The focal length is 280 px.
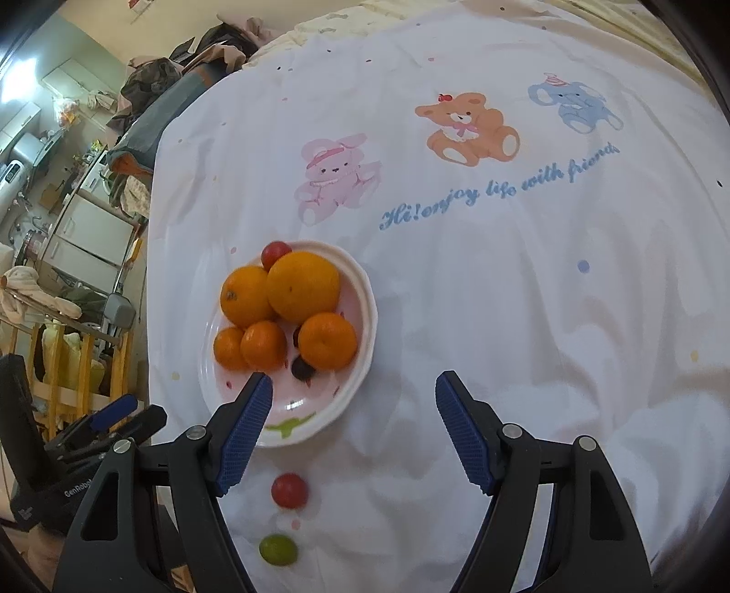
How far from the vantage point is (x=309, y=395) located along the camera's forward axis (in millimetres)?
230

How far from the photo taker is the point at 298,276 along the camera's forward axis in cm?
21.8

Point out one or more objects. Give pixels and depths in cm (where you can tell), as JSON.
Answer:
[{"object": "green fruit", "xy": [278, 549]}, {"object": "red cherry tomato", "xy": [289, 490], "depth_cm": 18.4}, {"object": "cloth", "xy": [501, 283], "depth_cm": 18.9}]

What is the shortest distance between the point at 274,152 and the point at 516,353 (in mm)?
400

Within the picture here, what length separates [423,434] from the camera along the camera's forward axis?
0.176 meters

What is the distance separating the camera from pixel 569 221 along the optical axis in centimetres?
17.3

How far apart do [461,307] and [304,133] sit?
339 millimetres

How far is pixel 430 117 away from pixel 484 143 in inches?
3.28

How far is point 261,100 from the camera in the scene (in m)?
0.454

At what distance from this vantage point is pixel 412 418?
0.600 feet

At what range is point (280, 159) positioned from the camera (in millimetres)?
356

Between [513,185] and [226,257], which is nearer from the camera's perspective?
[513,185]

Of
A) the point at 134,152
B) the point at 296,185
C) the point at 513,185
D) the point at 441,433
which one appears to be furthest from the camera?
the point at 134,152

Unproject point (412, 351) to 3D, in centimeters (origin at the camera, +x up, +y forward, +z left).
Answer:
(-3.5, 20.0, -4.2)

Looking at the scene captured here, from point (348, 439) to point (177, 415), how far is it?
0.215 meters

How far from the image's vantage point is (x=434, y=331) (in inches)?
7.79

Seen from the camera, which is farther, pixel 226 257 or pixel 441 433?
pixel 226 257

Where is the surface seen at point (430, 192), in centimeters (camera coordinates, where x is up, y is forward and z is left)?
(10.3, 24.0, -7.1)
